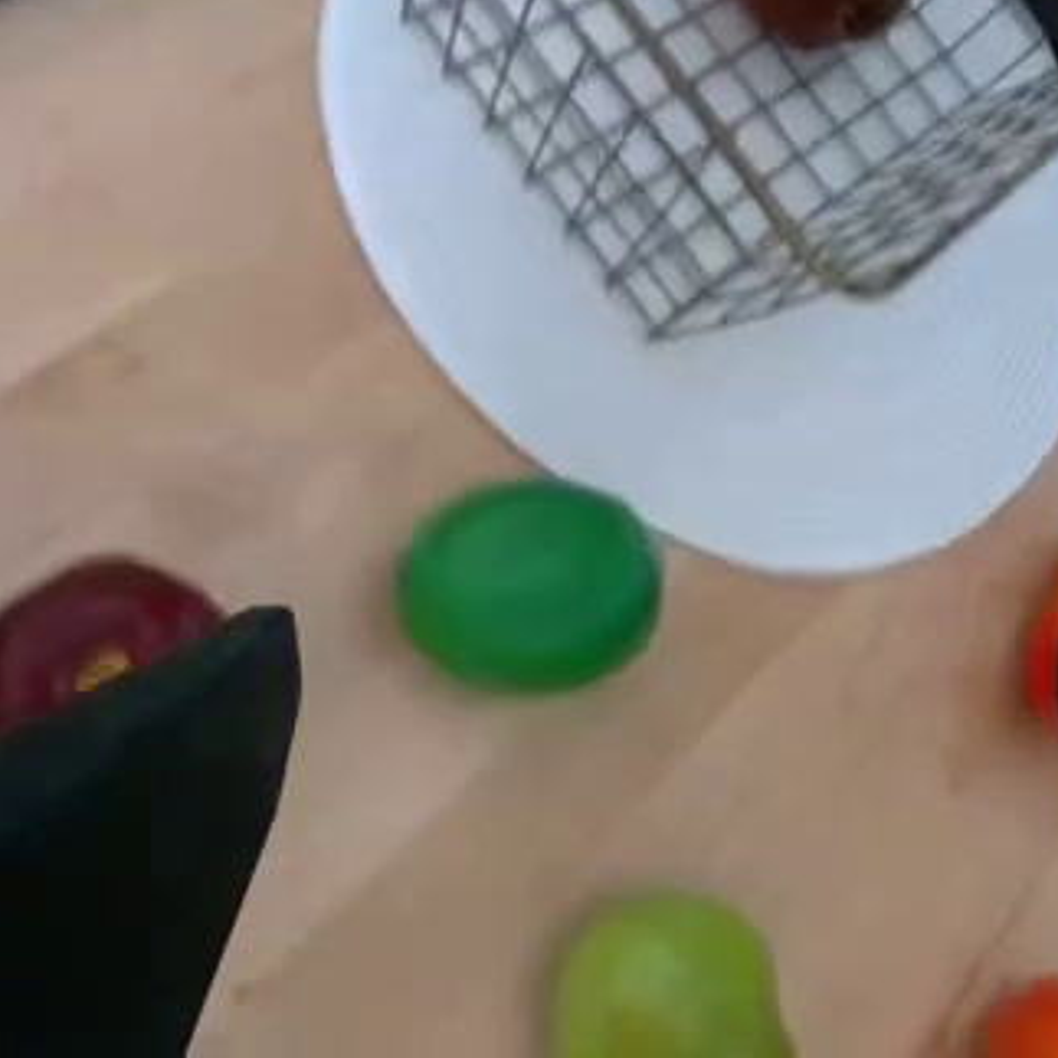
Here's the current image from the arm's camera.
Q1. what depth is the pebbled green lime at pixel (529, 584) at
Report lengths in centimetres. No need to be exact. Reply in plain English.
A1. Relative to the camera, the pebbled green lime at pixel (529, 584) sits at a depth of 31cm.

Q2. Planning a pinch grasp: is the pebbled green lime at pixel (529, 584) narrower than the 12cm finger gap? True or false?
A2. True

